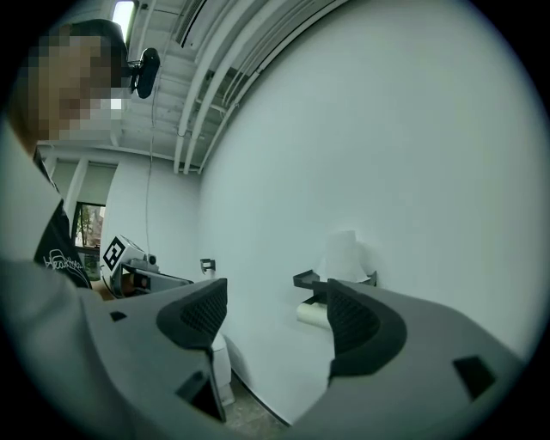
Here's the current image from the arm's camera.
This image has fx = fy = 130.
Q: Estimate how far from the lens the spot at (x=309, y=278) is.
A: ~0.283 m
Q: For this image, determine the depth of the spot at (x=161, y=259).
A: ~1.510 m
Q: distance from the spot at (x=315, y=145) to the spot at (x=220, y=204)?
A: ~0.917 m
Q: The spot at (x=220, y=204) is how far from the camera?
A: ~1.062 m
Q: How far is the spot at (x=228, y=242) away from the spot at (x=314, y=199)?
A: ~0.678 m
Q: Is the spot at (x=228, y=242) less than 1.2 m out from the lens?
A: yes
